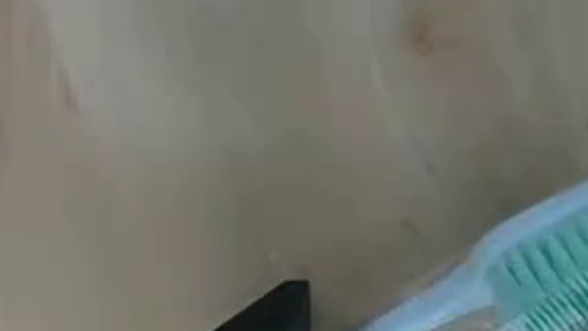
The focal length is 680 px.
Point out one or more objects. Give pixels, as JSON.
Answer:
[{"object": "wrapped green toothbrush", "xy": [536, 300]}]

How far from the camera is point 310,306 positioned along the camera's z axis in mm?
101

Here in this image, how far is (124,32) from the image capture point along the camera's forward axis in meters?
0.105

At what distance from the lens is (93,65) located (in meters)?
0.106

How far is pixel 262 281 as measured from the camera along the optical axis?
0.103m
